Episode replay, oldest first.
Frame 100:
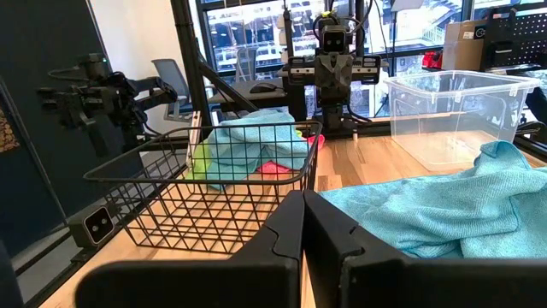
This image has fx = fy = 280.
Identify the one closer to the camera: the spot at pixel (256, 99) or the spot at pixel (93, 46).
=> The spot at pixel (256, 99)
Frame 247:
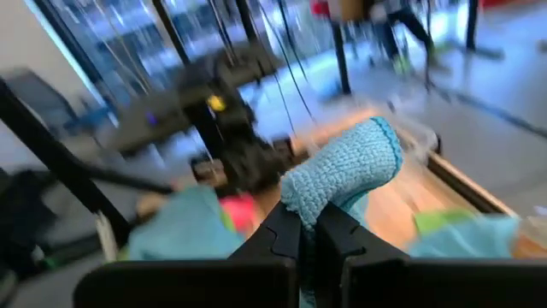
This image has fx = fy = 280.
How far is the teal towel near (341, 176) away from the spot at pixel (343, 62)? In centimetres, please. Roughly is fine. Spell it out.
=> Two hundred eighty-five centimetres
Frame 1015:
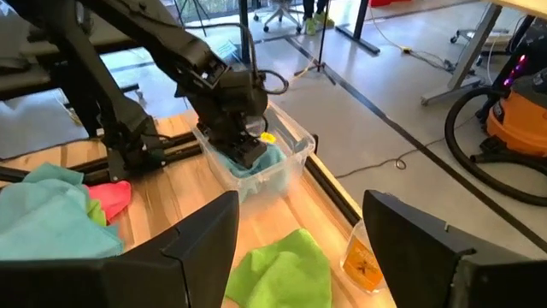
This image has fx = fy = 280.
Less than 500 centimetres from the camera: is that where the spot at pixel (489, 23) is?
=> Yes
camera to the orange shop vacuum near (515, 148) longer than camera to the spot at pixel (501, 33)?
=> No
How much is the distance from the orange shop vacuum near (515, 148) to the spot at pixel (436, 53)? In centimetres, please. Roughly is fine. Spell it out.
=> One hundred sixty-eight centimetres
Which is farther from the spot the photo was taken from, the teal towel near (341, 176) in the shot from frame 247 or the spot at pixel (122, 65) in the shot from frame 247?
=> The spot at pixel (122, 65) in the shot from frame 247
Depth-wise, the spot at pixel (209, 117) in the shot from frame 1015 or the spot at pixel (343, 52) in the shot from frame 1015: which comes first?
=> The spot at pixel (209, 117) in the shot from frame 1015
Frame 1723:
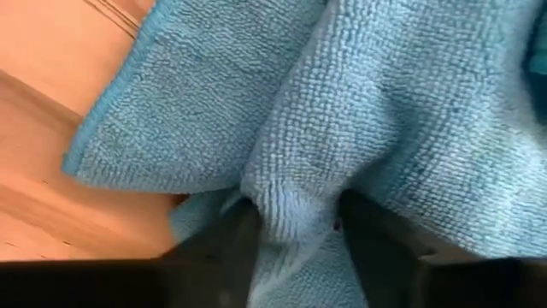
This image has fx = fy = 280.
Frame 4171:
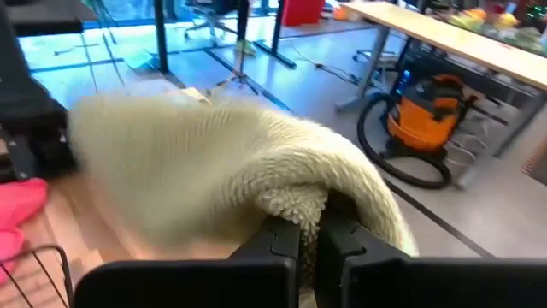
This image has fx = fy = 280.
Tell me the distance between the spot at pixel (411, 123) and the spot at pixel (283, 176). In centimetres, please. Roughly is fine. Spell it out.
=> Two hundred forty centimetres
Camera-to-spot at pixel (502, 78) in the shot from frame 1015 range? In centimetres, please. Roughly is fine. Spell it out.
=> Two hundred thirty-five centimetres
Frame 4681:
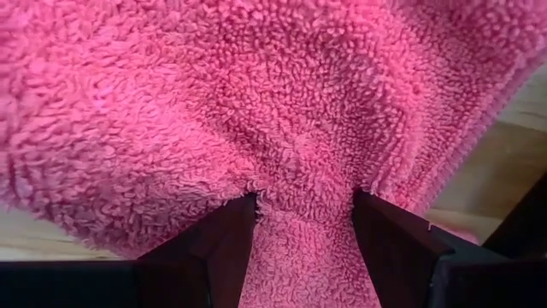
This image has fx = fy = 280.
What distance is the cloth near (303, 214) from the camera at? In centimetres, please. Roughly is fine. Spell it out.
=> Eleven centimetres
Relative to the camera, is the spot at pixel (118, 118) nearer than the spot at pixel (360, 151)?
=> Yes
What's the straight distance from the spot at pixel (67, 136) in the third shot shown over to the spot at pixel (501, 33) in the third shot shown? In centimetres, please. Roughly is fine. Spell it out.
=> Four hundred forty-five centimetres
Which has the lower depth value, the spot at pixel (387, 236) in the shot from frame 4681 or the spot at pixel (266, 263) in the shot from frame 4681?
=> The spot at pixel (387, 236) in the shot from frame 4681
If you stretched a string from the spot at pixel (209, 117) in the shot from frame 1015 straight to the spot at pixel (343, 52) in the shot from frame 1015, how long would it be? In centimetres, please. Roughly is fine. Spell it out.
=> Two hundred ninety-seven centimetres
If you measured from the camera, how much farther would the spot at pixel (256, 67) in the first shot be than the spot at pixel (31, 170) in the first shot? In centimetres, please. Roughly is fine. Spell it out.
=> One hundred forty-eight centimetres
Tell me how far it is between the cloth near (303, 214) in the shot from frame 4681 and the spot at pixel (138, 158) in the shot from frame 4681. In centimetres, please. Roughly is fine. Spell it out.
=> Six centimetres
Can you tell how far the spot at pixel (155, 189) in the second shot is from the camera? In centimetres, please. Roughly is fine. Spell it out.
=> Sixty-six centimetres
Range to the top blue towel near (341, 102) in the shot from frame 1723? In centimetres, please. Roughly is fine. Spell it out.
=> Eight centimetres
